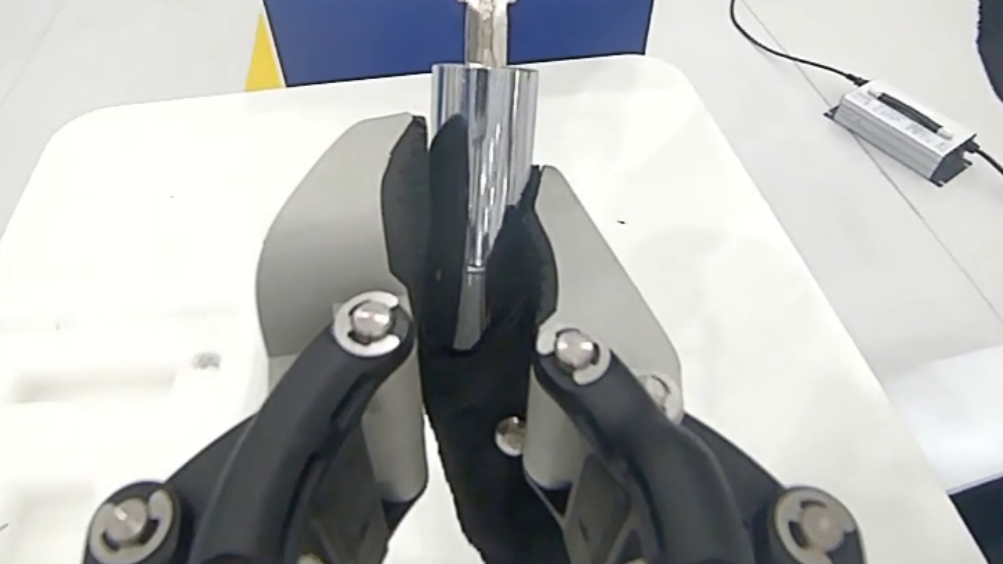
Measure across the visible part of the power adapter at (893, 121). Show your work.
Real size ≈ 28.5 cm
Endpoints: (847, 92), (966, 167)
Apparent size = sqrt((966 - 847)^2 + (167 - 92)^2) = 141 px
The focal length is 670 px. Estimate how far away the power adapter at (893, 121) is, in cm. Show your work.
Distance from the camera = focal length * real size / apparent size = 670 * 28.5 / 141 = 135.4 cm
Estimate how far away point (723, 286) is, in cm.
46.1
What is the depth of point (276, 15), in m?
0.67
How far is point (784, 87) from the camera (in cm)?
162.3
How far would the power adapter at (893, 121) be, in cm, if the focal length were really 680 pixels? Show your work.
Distance from the camera = focal length * real size / apparent size = 680 * 28.5 / 141 = 137.4 cm
